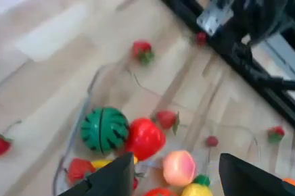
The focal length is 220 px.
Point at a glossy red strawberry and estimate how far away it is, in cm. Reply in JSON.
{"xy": [145, 138], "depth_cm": 29.4}
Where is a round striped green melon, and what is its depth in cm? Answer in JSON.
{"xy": [105, 130], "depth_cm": 26.3}
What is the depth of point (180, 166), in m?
0.32
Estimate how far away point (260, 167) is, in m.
0.47
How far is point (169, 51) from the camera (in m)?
0.46
